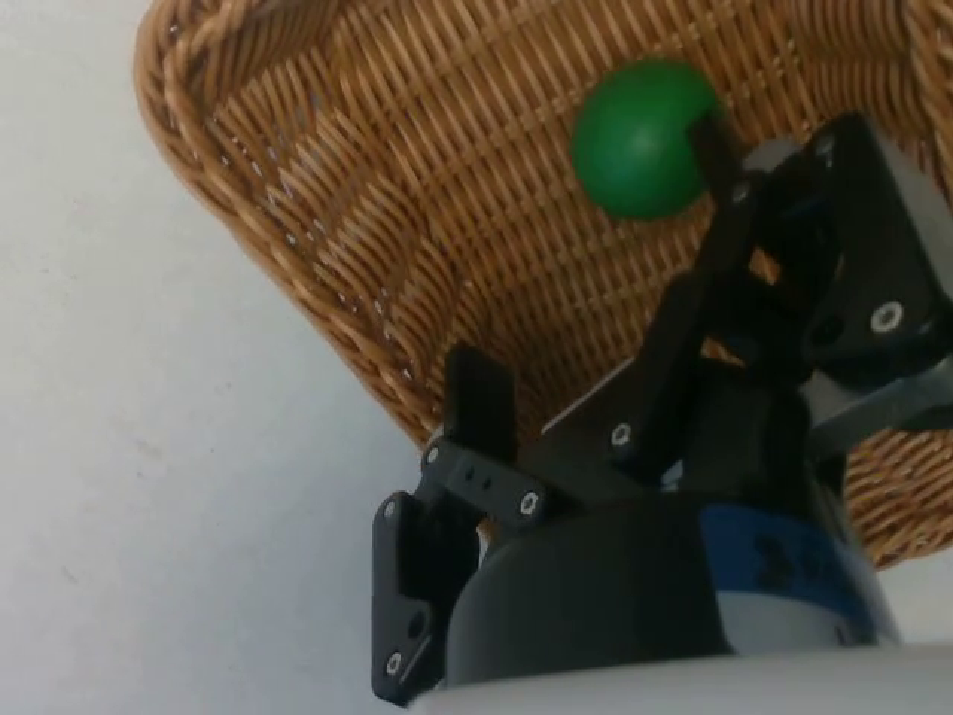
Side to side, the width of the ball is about three centimetres.
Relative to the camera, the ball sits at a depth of twenty-four centimetres.
